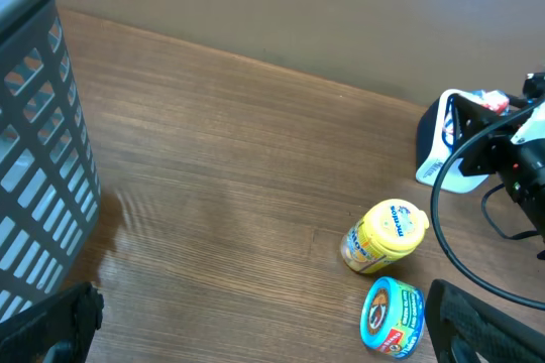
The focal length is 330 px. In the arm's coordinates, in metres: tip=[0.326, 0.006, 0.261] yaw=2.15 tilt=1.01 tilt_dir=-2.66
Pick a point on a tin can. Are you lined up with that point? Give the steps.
Tin can: pixel (394, 307)
Where the gripper would land if lowered vertically: (217, 356)
Gap right in the image ~ 0.160 m
Gap up in the image ~ 0.040 m
Image right, in the arm's axes = (cos(yaw), sin(yaw)) = (cos(2.15), sin(2.15)) = (-0.547, 0.837)
Image up, in the arm's axes = (-sin(yaw), cos(yaw)) = (-0.837, -0.547)
Move = gap right * image right + gap up * image up = 0.160 * (-0.547, 0.837) + 0.040 * (-0.837, -0.547) = (-0.121, 0.112) m
Goal = tip + move = (0.326, 0.006) + (-0.121, 0.112) = (0.205, 0.118) m
Length of the move = sqrt((-0.121)**2 + 0.112**2) = 0.165 m
Lined up (within 0.02 m)? 0.165 >= 0.02, so no
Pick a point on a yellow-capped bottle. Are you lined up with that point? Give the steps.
Yellow-capped bottle: pixel (385, 236)
Where the gripper would land if lowered vertically: (217, 356)
Gap right in the image ~ 0.153 m
Gap up in the image ~ 0.102 m
Image right, in the arm's axes = (cos(yaw), sin(yaw)) = (cos(2.15), sin(2.15)) = (-0.547, 0.837)
Image up, in the arm's axes = (-sin(yaw), cos(yaw)) = (-0.837, -0.547)
Move = gap right * image right + gap up * image up = 0.153 * (-0.547, 0.837) + 0.102 * (-0.837, -0.547) = (-0.169, 0.072) m
Goal = tip + move = (0.326, 0.006) + (-0.169, 0.072) = (0.157, 0.078) m
Length of the move = sqrt((-0.169)**2 + 0.072**2) = 0.184 m
Lined up (within 0.02 m)? 0.184 >= 0.02, so no
